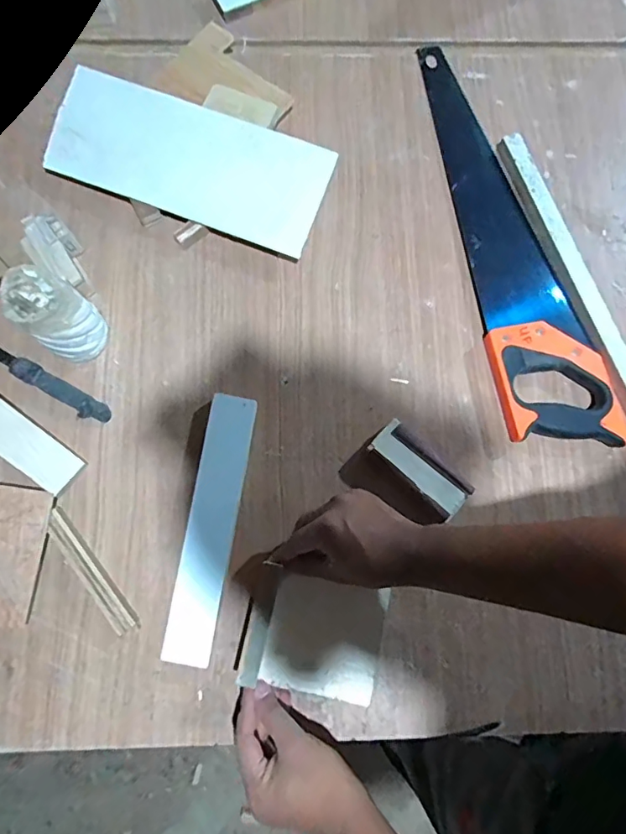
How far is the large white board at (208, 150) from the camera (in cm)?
55.0
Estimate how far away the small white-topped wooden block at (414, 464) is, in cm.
50.7
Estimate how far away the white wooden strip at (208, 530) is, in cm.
49.6
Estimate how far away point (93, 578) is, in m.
0.47
